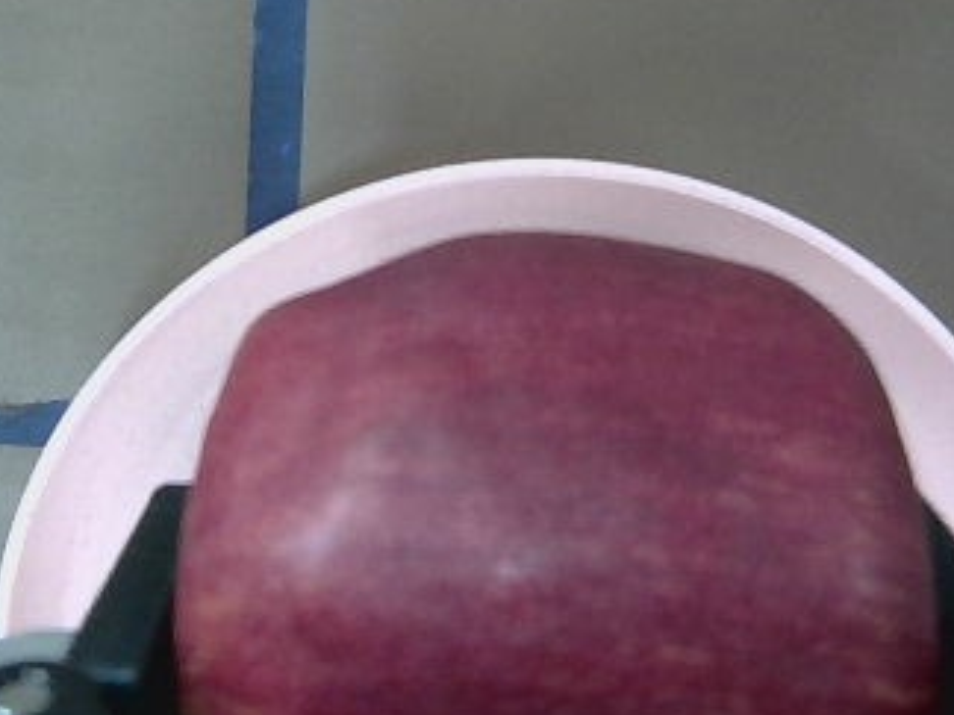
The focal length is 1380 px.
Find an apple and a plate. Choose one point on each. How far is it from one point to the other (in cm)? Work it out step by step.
Apple: pixel (557, 581), depth: about 11.2 cm
Plate: pixel (125, 436), depth: about 25.0 cm
Gap across the image: about 6.6 cm
Depth gap = 25.0 - 11.2 = 13.8 cm
Distance = sqrt(gap across the image^2 + depth gap^2) = sqrt(6.6^2 + 13.8^2) = 15.3 cm
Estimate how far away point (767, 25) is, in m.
0.257
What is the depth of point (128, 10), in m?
0.256
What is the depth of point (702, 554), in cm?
11.3
